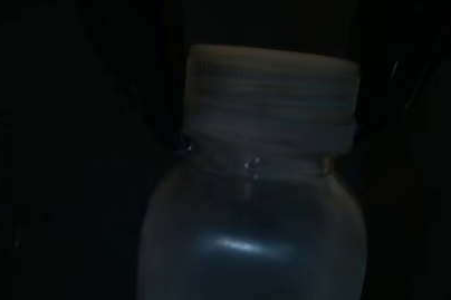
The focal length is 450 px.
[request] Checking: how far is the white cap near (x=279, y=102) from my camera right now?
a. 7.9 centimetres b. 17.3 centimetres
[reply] a
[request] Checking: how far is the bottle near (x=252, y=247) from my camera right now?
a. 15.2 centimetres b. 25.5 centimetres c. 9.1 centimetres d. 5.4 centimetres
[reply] c
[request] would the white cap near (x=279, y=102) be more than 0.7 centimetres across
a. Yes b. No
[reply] a
